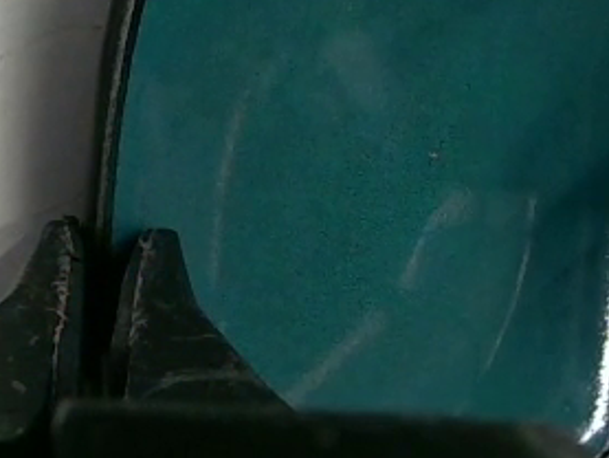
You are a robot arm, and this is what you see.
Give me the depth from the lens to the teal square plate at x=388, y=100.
~19.0 centimetres
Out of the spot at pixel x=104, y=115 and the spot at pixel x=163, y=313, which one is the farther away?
The spot at pixel x=104, y=115
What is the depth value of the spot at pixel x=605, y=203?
~25.8 centimetres
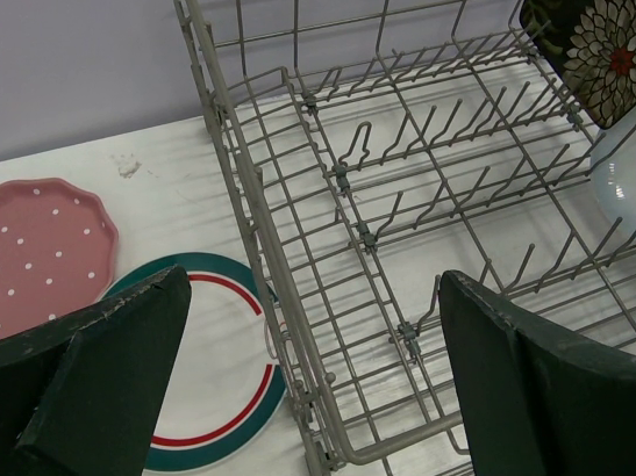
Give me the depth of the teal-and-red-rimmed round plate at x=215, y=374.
~43.0 centimetres
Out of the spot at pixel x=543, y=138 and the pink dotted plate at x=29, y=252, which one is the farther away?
The spot at pixel x=543, y=138
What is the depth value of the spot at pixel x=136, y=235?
~49.4 centimetres
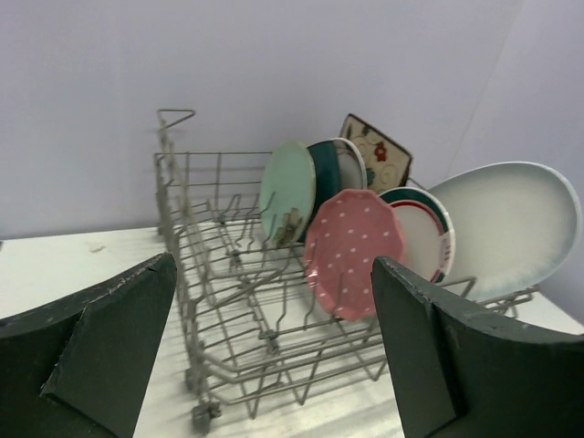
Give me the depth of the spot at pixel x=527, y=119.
~78.5 centimetres
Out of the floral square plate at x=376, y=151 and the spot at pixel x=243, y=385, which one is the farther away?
The floral square plate at x=376, y=151
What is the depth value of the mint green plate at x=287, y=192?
~64.6 centimetres
